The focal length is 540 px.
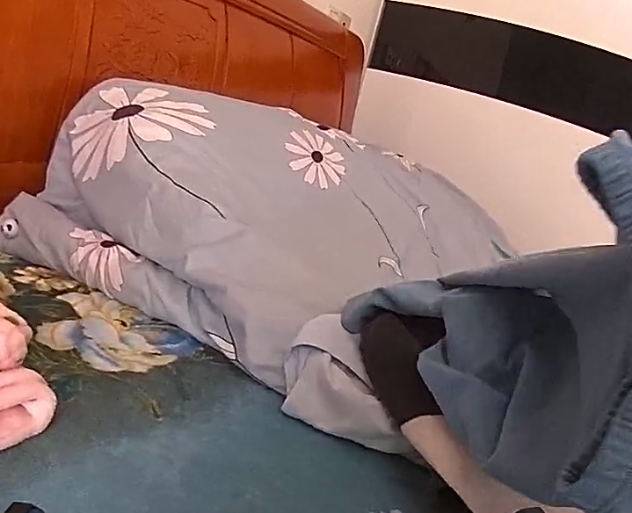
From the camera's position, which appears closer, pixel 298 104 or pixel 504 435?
pixel 504 435

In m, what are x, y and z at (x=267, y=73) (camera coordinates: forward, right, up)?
(1.222, -0.105, 0.434)

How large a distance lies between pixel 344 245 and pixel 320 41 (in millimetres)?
780

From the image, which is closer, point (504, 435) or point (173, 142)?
point (504, 435)

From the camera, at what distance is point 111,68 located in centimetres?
84.2

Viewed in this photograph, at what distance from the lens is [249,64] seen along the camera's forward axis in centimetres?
115.9

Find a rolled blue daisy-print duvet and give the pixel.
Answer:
[262, 223]

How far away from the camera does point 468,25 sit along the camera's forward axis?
66.61 inches

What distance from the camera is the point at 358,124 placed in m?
1.917

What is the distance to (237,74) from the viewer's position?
113.2cm

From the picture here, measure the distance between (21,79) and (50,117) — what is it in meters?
0.084

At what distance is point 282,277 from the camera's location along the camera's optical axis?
1.896 feet

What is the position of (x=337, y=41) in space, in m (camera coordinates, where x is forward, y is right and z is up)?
(1.482, 0.072, 0.625)

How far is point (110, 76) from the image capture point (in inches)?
33.24

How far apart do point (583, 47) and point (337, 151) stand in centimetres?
106.5

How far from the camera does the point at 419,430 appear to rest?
0.398m

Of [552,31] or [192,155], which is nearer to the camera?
[192,155]

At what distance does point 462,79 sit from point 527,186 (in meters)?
0.418
